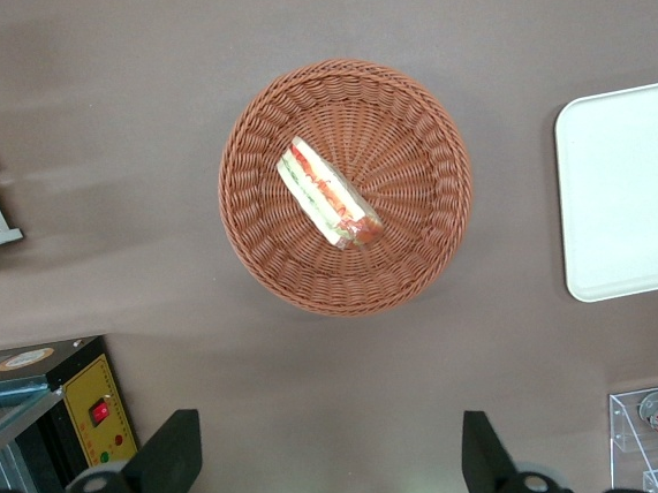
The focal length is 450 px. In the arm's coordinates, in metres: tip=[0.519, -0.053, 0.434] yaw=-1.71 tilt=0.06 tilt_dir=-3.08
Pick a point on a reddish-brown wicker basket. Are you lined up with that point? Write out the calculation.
Reddish-brown wicker basket: pixel (422, 245)
Spot straight below the gripper: (352, 239)
Gap right in the image: about 0.088 m
Gap up in the image: about -0.007 m
Image right, in the arm's axes = (cos(yaw), sin(yaw)) = (cos(-1.71), sin(-1.71)) = (-0.139, -0.990)
Image up, in the arm's axes = (-sin(yaw), cos(yaw)) = (0.990, -0.139)
Move = gap right * image right + gap up * image up = 0.088 * (-0.139, -0.990) + (-0.007) * (0.990, -0.139) = (-0.019, -0.086) m
Goal = tip + move = (0.519, -0.053) + (-0.019, -0.086) = (0.500, -0.139) m
Length of the move = sqrt((-0.019)^2 + (-0.086)^2) = 0.088 m
Lined up (within 0.02 m)? 0.088 >= 0.02, so no
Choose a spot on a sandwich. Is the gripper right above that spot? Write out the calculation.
Sandwich: pixel (329, 195)
Spot straight below the gripper: (352, 239)
Gap right in the image: about -0.023 m
Gap up in the image: about 0.062 m
Image right, in the arm's axes = (cos(yaw), sin(yaw)) = (cos(-1.71), sin(-1.71)) = (-0.139, -0.990)
Image up, in the arm's axes = (-sin(yaw), cos(yaw)) = (0.990, -0.139)
Move = gap right * image right + gap up * image up = -0.023 * (-0.139, -0.990) + 0.062 * (0.990, -0.139) = (0.065, 0.014) m
Goal = tip + move = (0.519, -0.053) + (0.065, 0.014) = (0.584, -0.039) m
Length of the move = sqrt(0.065^2 + 0.014^2) = 0.066 m
Lined up (within 0.02 m)? 0.066 >= 0.02, so no
